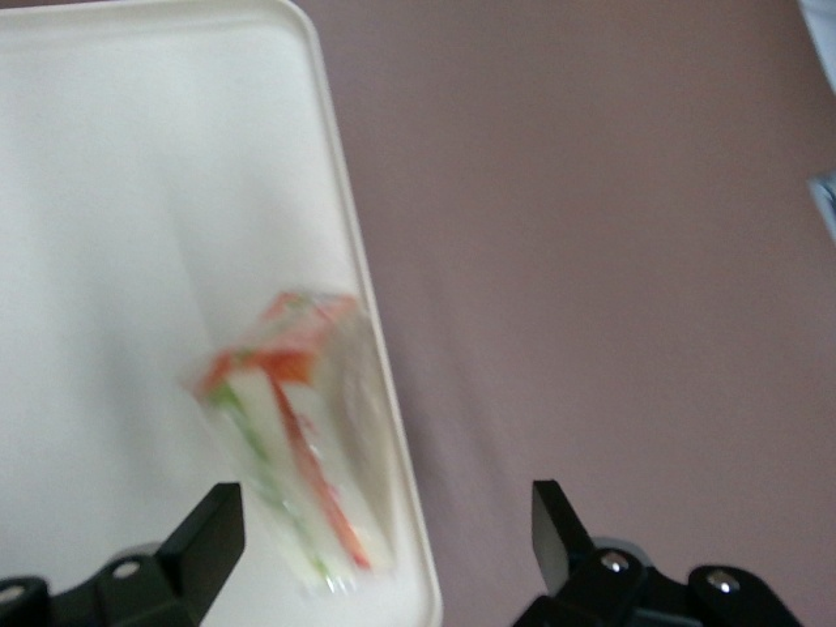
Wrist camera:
(1) Starting from the current fingertip position, how should the arm move in the gripper frame to reach the tray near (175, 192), in mm?
Solution: Left: 127 millimetres, up: 104 millimetres, forward: 133 millimetres.
